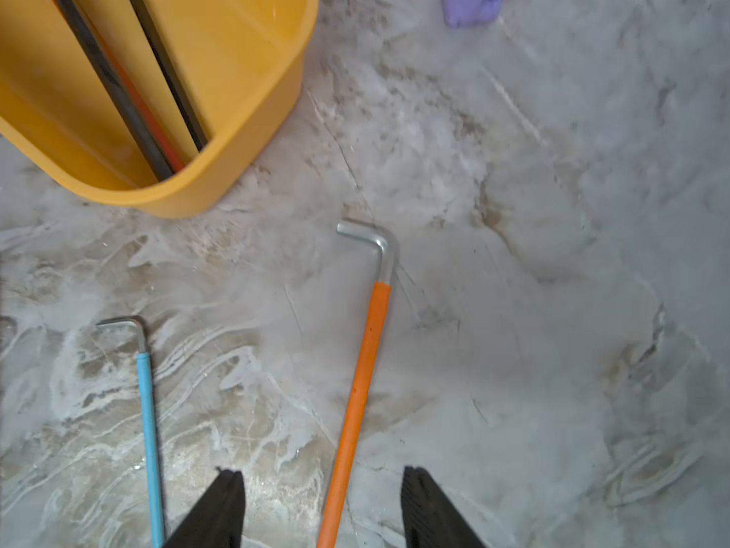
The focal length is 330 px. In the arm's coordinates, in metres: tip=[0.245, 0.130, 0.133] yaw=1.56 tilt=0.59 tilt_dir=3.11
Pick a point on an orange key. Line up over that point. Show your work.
Orange key: at (358, 397)
Where the gripper would land: (324, 407)
Gap right in the image ≈ 0.021 m
Gap up in the image ≈ 0.007 m
Image right, in the arm's axes = (cos(yaw), sin(yaw)) = (cos(1.56), sin(1.56)) = (0.011, 1.000)
Image up, in the arm's axes = (-sin(yaw), cos(yaw)) = (-1.000, 0.011)
Move = gap right × image right + gap up × image up = 0.021 × (0.011, 1.000) + 0.007 × (-1.000, 0.011) = (-0.007, 0.021) m
Goal = tip + move = (0.245, 0.130) + (-0.007, 0.021) = (0.238, 0.151) m
Length of the move = √((-0.007)² + 0.021²) = 0.022 m
Lined up before the move (within 0.02 m)? 0.022 ≥ 0.02, so no
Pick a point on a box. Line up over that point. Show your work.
Box: at (248, 118)
Where the gripper would land: (324, 407)
Gap right in the image ≈ -0.037 m
Gap up in the image ≈ 0.135 m
Image right, in the arm's axes = (cos(yaw), sin(yaw)) = (cos(1.56), sin(1.56)) = (0.011, 1.000)
Image up, in the arm's axes = (-sin(yaw), cos(yaw)) = (-1.000, 0.011)
Move = gap right × image right + gap up × image up = -0.037 × (0.011, 1.000) + 0.135 × (-1.000, 0.011) = (-0.135, -0.036) m
Goal = tip + move = (0.245, 0.130) + (-0.135, -0.036) = (0.110, 0.094) m
Length of the move = √((-0.135)² + (-0.036)²) = 0.140 m
Lined up before the move (within 0.02 m)? 0.140 ≥ 0.02, so no
